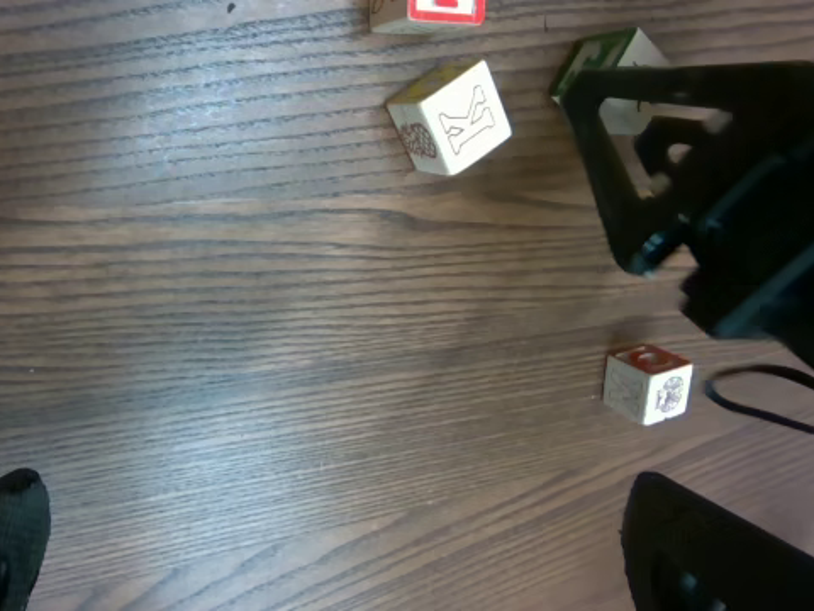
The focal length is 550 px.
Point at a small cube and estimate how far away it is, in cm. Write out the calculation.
Pixel: (448, 112)
Endpoints: (402, 143), (498, 95)
Span in the image = √((498 − 402)² + (143 − 95)²) = 107 px
True span ≈ 3.9 cm
Distance from the camera = focal length × true span / span in the image = 550 × 3.9 / 107 = 20.0 cm
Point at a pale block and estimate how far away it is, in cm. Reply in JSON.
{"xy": [618, 50], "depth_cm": 21.6}
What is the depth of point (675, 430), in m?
0.349
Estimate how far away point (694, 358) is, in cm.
33.4
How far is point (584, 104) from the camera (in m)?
0.200
